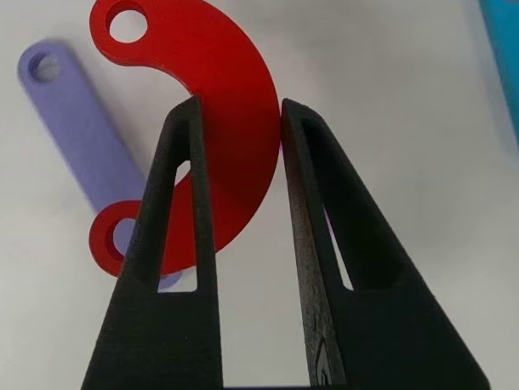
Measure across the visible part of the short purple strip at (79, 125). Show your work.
Physical size ≈ 2.0 cm
Endpoints: (53, 141), (105, 111)
Apparent size = sqrt((105 - 53)^2 + (141 - 111)^2) = 60 px
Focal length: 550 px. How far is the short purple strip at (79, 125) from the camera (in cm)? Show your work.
Depth = focal length * physical size / apparent size = 550 * 2.0 / 60 = 18.3 cm
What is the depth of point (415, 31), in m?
0.176
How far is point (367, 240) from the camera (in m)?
0.092
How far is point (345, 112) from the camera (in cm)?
17.7
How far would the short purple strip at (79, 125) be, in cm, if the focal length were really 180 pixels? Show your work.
Depth = focal length * physical size / apparent size = 180 * 2.0 / 60 = 6.0 cm
